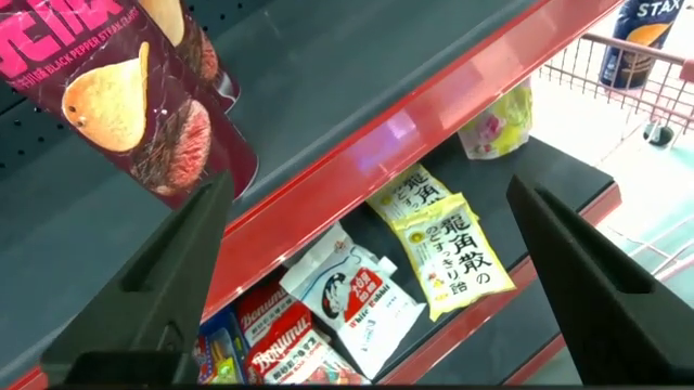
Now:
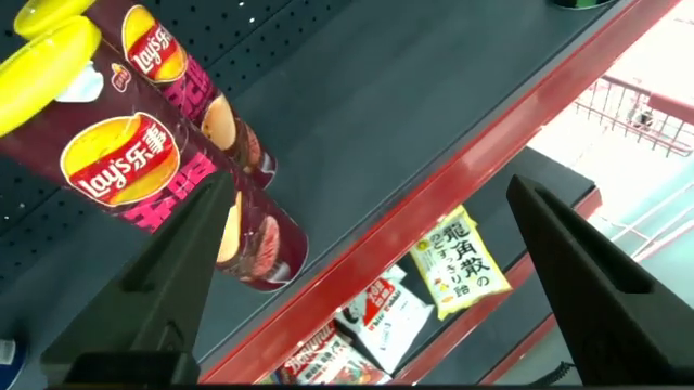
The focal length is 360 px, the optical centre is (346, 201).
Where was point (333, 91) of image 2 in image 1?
[315, 23]
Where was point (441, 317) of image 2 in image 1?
[434, 317]
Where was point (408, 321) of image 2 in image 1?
[395, 319]
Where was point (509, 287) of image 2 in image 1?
[512, 286]
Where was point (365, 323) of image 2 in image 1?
[347, 319]
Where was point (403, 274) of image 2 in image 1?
[394, 268]
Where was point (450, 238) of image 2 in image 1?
[448, 231]
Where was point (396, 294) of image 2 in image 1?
[383, 288]
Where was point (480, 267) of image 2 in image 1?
[481, 262]
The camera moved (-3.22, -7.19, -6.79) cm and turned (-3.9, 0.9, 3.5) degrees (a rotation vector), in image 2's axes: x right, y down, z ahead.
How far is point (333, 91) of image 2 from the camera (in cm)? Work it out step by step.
In image 1: (315, 23)
Lens distortion: small
Corrected for the turn = (315, 23) rotated by (3.9, -0.9, -3.5) degrees = (296, -6)
Disparity in y = -6 - 91 = -97 px
Pixels from centre = -6 - 201 = -207 px
Depth = (focal length × move down - pixels from centre × move ahead) / disparity = (360 × (-7.19) - (-207) × (-6.79)) / (-97) = (-2588.4 - 1405.53) / (-97) = -3993.93 / (-97) = 41.2 cm
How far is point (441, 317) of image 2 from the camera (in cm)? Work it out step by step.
In image 1: (434, 317)
Lens distortion: small
Corrected for the turn = (434, 317) rotated by (3.9, -0.9, -3.5) degrees = (432, 285)
Disparity in y = 285 - 317 = -32 px
Pixels from centre = 285 - 201 = 84 px
Depth = (focal length × move down - pixels from centre × move ahead) / disparity = (360 × (-7.19) - 84 × (-6.79)) / (-32) = (-2588.4 - (-570.36)) / (-32) = -2018.04 / (-32) = 63.1 cm
